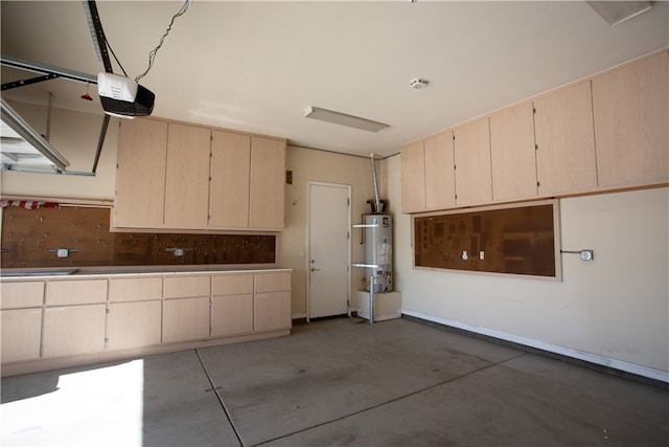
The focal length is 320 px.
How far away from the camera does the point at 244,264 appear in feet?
15.7

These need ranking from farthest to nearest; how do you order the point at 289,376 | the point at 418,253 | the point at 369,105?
the point at 418,253
the point at 369,105
the point at 289,376

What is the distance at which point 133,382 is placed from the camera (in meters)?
2.95

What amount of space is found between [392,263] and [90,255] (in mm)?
4529

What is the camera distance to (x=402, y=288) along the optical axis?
568 cm

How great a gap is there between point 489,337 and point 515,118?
2.80 meters

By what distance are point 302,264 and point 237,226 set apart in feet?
4.35

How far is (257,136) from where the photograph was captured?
4.76 meters

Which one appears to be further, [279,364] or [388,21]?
[279,364]

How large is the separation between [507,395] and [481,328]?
1754mm

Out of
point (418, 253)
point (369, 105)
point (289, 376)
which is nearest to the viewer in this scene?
point (289, 376)

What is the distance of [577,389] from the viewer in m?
2.80

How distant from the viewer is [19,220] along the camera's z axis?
3637 mm

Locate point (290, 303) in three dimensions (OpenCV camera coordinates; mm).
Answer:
(-633, 1132, 4527)

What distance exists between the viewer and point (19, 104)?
378cm

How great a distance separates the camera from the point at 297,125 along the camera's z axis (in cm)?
445

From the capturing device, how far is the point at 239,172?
4.59 m

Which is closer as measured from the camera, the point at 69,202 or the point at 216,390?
the point at 216,390

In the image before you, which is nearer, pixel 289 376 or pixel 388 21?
pixel 388 21

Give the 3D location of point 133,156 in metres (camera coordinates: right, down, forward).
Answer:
(-2.52, -0.84, 3.98)

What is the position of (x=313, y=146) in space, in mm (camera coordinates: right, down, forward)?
(-367, -1324, 5438)

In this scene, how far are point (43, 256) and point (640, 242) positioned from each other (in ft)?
20.8

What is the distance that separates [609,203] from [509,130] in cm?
130
